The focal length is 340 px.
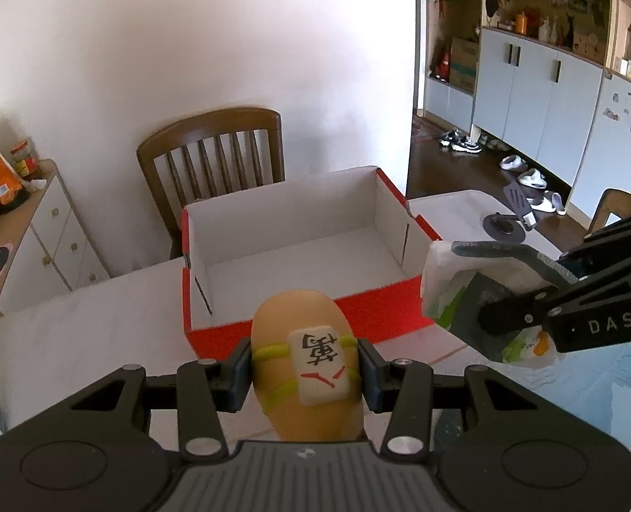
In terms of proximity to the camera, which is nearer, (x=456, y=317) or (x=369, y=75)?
(x=456, y=317)

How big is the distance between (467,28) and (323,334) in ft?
9.737

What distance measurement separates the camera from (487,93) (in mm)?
2112

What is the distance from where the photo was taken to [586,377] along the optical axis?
31.9 cm

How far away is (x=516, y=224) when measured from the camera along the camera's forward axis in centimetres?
54.2

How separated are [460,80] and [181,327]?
2755mm

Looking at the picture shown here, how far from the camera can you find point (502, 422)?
0.061 m

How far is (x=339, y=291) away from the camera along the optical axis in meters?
0.454

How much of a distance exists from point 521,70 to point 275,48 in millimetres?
1795

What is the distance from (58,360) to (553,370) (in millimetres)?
666

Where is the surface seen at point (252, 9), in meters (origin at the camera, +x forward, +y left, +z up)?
(0.806, 0.176, 0.725)

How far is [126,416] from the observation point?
6.5 centimetres

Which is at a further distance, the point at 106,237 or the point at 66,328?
the point at 106,237

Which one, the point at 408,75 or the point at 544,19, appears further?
the point at 544,19

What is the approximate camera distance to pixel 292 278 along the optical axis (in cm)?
47.4

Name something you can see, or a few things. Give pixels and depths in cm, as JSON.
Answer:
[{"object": "wooden chair", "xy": [212, 159], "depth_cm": 106.1}, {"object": "packet", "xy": [474, 288], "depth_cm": 16.5}, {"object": "empty red cardboard box", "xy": [382, 311], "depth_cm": 33.8}, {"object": "tan egg-shaped toy", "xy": [304, 398], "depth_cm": 10.6}]

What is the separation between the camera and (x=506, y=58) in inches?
70.53

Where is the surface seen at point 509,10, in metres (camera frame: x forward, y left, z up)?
(1.753, -1.458, 1.827)
